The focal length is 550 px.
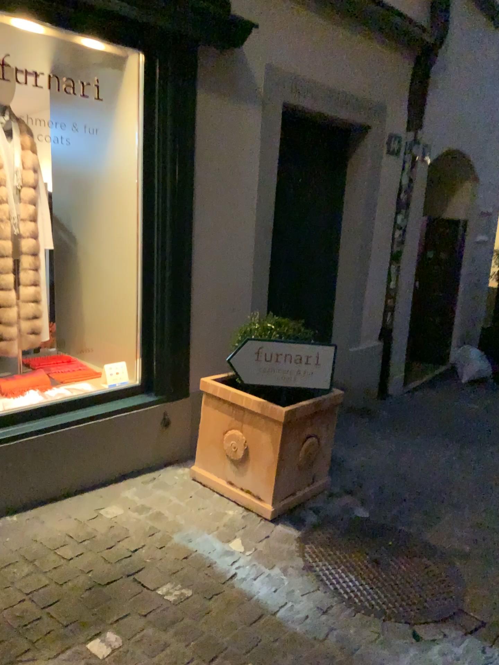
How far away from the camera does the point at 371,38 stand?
3949 mm

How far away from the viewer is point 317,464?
9.49ft

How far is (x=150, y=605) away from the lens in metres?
1.97

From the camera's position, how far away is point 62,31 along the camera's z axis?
242 centimetres

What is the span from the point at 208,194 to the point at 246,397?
1193mm

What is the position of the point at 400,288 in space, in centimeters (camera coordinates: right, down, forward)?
(135, -33, 490)

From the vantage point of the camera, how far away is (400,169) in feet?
15.1

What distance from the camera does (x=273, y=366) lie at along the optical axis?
2613 millimetres

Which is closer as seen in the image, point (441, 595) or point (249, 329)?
point (441, 595)

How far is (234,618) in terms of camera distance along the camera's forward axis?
1955 mm

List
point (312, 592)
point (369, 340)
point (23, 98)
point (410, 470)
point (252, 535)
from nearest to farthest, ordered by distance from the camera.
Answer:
point (312, 592) < point (252, 535) < point (23, 98) < point (410, 470) < point (369, 340)

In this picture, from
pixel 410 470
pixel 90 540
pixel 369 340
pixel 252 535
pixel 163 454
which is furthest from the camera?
pixel 369 340

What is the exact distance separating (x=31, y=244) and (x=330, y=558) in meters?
2.15

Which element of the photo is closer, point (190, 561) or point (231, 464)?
point (190, 561)

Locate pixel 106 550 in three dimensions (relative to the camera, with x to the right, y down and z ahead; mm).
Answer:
(-576, 916, 2242)

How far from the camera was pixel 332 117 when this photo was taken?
388 cm

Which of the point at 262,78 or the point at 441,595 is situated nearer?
the point at 441,595

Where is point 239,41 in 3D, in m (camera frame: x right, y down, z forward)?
(-0.05, -1.46, 2.84)

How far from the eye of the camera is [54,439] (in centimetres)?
260

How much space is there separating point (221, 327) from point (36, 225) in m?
1.21

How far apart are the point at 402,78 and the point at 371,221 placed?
3.79ft

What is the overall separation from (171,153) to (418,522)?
2.28 m

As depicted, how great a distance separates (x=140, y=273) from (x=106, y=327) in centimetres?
85
